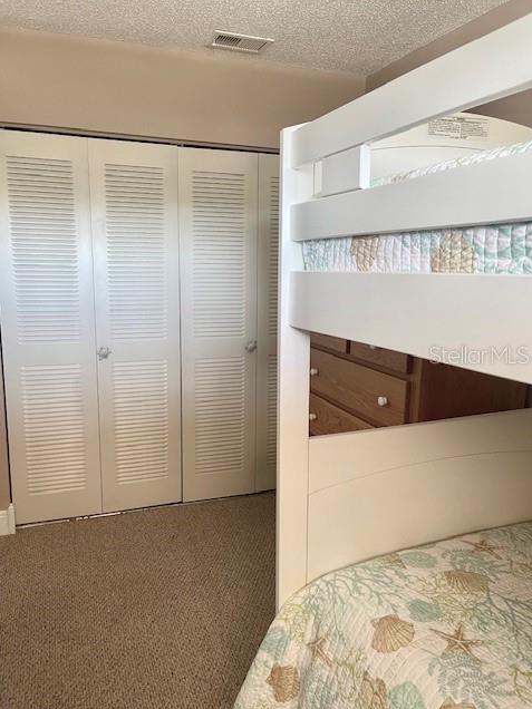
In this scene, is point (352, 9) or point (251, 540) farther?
point (251, 540)

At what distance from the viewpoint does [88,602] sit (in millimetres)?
2089

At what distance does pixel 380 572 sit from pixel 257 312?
1739 mm

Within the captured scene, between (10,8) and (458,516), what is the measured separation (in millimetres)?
2376

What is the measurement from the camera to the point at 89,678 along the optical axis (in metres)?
1.72

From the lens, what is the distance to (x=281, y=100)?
273cm

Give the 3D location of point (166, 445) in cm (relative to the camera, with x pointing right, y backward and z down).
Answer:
(-51, -288, 47)

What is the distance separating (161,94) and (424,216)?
2019mm

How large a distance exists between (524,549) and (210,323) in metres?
1.77

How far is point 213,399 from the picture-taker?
292cm

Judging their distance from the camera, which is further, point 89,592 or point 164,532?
point 164,532

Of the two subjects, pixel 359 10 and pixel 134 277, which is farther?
pixel 134 277

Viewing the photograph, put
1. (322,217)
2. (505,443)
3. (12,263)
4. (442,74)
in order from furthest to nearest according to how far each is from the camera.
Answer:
(12,263)
(505,443)
(322,217)
(442,74)

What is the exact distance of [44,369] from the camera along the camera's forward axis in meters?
2.60

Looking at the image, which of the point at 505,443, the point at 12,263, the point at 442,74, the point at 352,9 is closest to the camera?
the point at 442,74

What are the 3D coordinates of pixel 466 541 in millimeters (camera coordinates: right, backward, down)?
(572, -1598, 532)

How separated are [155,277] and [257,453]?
1.08m

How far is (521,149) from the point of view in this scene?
0.79 metres

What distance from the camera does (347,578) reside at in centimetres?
140

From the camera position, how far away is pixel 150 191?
264 centimetres

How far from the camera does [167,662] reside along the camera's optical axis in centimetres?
179

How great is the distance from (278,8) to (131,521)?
7.53 feet

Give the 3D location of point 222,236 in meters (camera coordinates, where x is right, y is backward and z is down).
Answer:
(-0.22, -2.80, -0.59)
